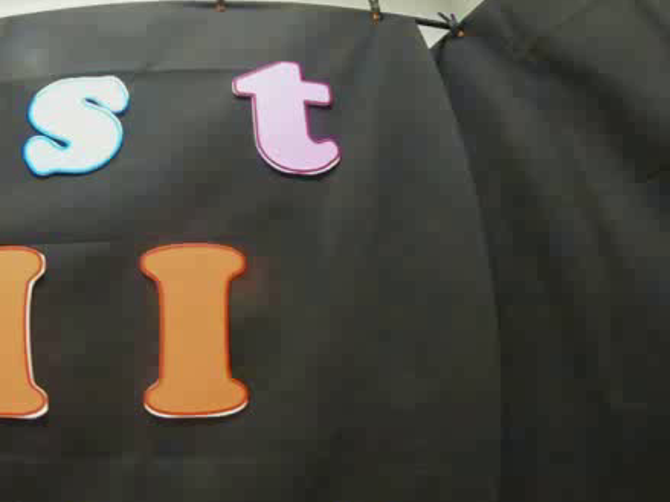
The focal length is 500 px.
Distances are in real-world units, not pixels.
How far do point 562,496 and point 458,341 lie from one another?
14.49 inches

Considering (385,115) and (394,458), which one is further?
(385,115)

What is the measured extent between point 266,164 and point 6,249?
47.3 cm

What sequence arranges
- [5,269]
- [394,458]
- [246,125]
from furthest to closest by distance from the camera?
1. [246,125]
2. [394,458]
3. [5,269]

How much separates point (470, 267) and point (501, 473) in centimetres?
43.5

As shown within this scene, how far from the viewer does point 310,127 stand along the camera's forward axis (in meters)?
0.896

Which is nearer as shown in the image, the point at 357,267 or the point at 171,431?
the point at 171,431

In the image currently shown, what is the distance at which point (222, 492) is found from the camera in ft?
2.115

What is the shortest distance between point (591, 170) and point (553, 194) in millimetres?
95

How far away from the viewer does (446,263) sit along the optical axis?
0.882 m

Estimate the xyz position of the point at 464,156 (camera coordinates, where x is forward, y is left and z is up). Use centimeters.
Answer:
(99.1, -28.0, 22.6)

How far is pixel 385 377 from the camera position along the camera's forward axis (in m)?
0.787

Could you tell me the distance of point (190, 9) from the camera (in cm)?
92.5

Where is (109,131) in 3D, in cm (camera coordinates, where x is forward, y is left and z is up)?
(77.2, 38.4, 25.0)

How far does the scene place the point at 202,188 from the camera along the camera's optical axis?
78.9cm

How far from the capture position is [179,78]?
0.851 metres

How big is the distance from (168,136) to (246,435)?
0.588 meters

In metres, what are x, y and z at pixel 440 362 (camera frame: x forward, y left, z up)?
(0.818, -0.190, -0.212)

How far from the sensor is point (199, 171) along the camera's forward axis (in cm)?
79.7

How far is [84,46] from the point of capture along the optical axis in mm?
818

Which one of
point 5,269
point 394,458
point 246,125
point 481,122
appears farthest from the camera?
point 481,122

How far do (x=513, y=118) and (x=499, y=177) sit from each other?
142 mm
